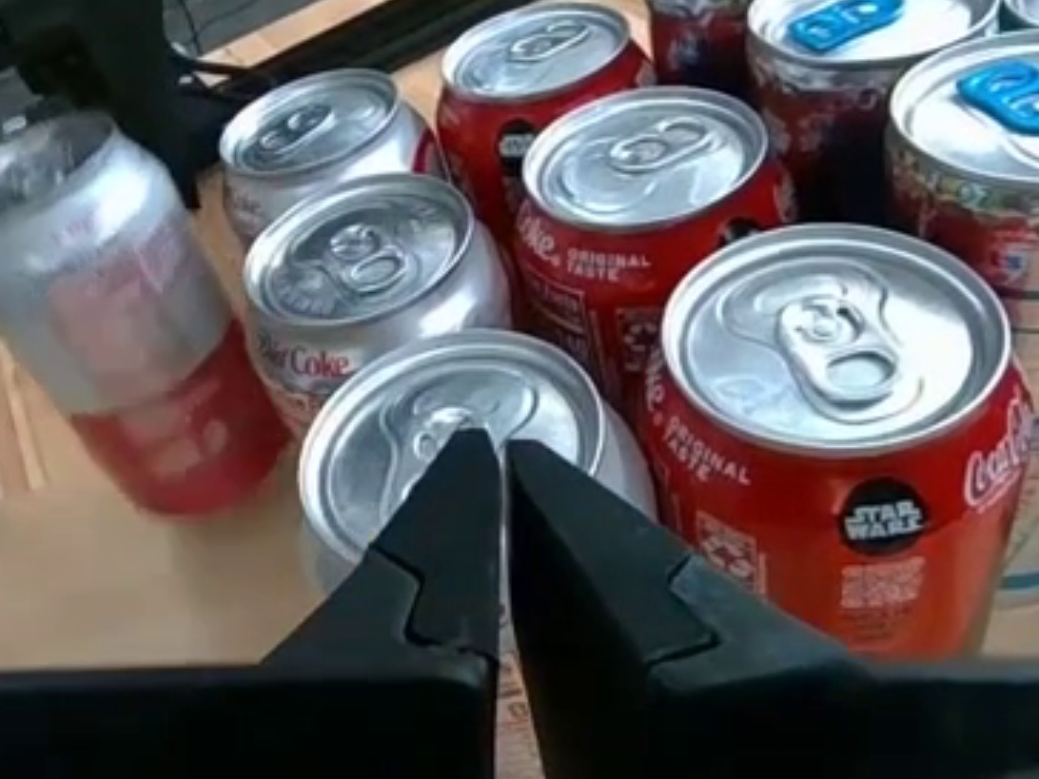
Looking at the picture, what's the actual width of the silver-and-red can at (x=92, y=286) (inches)? 2.4
Measure the silver-and-red can at (x=92, y=286) for me, longest side. Answer in inches. 5.3
Is the silver can at (x=372, y=269) or the silver-and-red can at (x=92, y=286) the nearer one? silver can
